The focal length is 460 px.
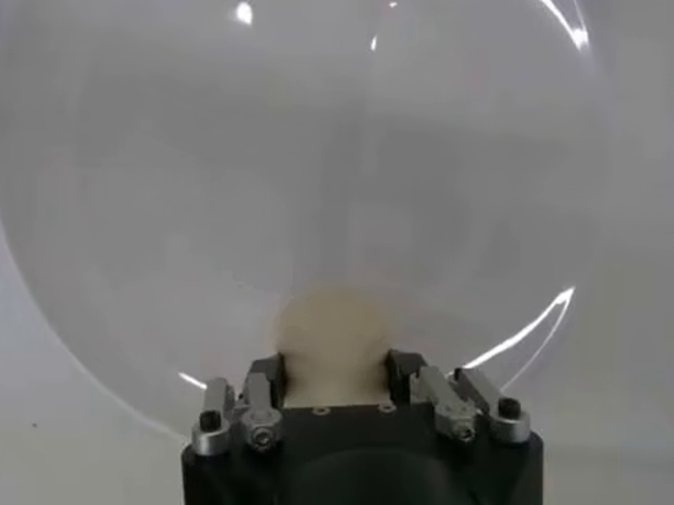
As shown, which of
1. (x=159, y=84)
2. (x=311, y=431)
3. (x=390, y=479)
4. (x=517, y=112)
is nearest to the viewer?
(x=390, y=479)

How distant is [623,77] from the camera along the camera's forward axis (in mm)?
284

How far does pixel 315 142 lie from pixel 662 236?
0.224 meters

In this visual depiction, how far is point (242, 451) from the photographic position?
0.456 feet

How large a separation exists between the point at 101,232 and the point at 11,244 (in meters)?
0.045

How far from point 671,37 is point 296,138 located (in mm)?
242

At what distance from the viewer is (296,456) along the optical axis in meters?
0.137

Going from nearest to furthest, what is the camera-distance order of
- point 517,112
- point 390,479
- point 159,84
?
point 390,479, point 159,84, point 517,112

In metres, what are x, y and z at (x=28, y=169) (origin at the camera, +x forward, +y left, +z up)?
(0.221, 0.156, 0.042)

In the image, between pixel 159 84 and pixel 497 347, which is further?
pixel 497 347

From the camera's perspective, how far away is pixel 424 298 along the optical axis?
26.0 centimetres

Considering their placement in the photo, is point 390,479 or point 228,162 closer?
point 390,479

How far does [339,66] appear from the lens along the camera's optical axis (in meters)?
0.246

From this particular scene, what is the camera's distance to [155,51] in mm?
229

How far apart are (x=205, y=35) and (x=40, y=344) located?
0.593ft

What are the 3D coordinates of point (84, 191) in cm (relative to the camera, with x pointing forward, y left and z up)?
(22.6, 12.9, 3.1)

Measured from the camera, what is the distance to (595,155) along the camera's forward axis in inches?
10.80

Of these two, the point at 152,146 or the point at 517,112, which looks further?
the point at 517,112

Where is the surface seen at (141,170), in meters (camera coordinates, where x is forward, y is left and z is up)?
(0.231, 0.101, 0.042)

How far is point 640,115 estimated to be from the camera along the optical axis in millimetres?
287

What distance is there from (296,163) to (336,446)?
152mm

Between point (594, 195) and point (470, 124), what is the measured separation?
8.8 centimetres

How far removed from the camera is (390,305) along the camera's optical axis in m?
0.257
